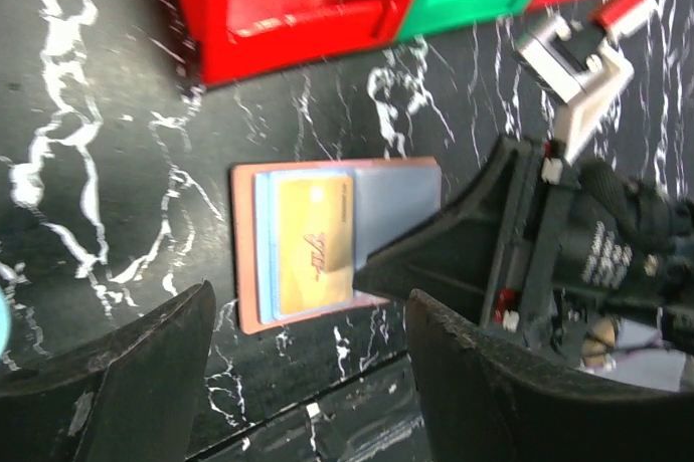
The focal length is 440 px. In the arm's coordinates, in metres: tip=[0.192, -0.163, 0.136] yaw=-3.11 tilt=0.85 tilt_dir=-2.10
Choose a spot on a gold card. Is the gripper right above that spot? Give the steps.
Gold card: at (316, 199)
Going straight down, the gripper lands at: (200, 234)
Offset right in the image ≈ 0.071 m
Offset up in the image ≈ 0.018 m
Image right, in the arm's axes = (cos(yaw), sin(yaw)) = (cos(-3.11), sin(-3.11)) = (-1.000, -0.032)
Image up, in the arm's axes = (-sin(yaw), cos(yaw)) = (0.032, -1.000)
Move = offset right · image right + offset up · image up = 0.071 · (-1.000, -0.032) + 0.018 · (0.032, -1.000) = (-0.070, -0.020) m
Goal = tip + move = (0.192, -0.163) + (-0.070, -0.020) = (0.122, -0.183) m
Distance to move = √((-0.070)² + (-0.020)²) = 0.073 m
Lined up (within 0.02 m)? 0.073 ≥ 0.02, so no
